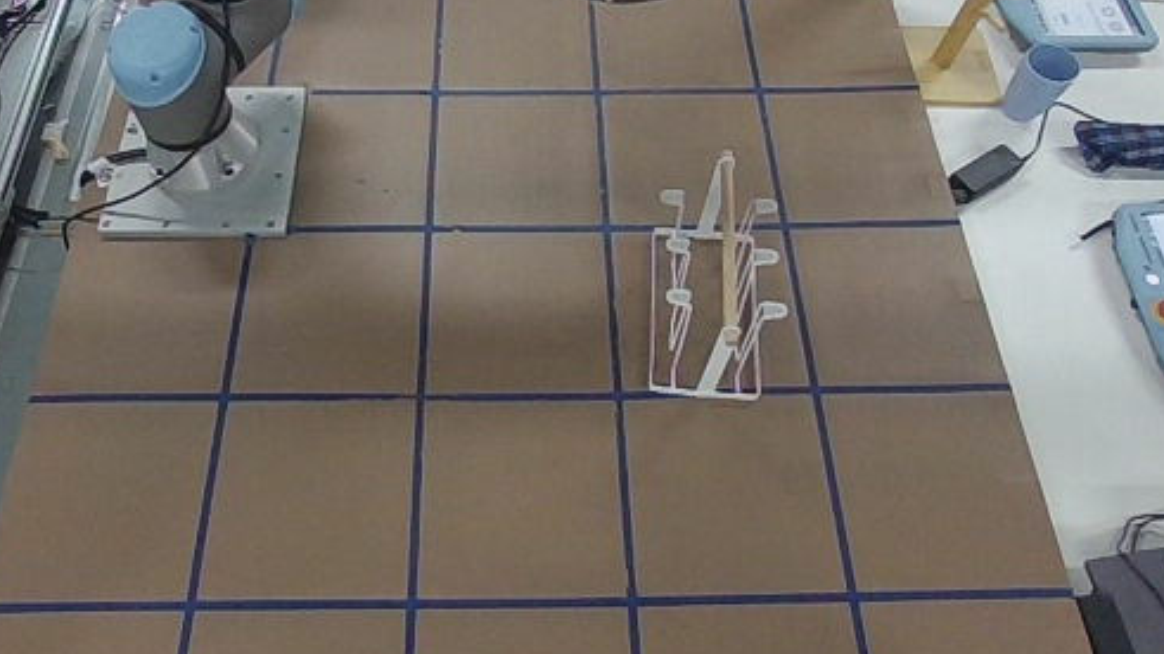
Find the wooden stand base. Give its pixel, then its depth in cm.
(958, 60), 139.7 cm
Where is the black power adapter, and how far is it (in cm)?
(1003, 162), 130.3 cm
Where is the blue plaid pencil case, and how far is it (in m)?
(1103, 143), 1.305 m
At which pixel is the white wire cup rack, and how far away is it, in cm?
(702, 335), 108.5 cm
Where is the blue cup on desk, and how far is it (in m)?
(1046, 69), 1.310 m
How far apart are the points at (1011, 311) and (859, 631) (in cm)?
53.2
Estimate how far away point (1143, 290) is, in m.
1.176
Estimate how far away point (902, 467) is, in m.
1.013
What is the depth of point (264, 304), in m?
1.125
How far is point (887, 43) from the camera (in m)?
1.344
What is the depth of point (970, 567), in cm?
95.8
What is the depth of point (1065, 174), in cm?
130.7
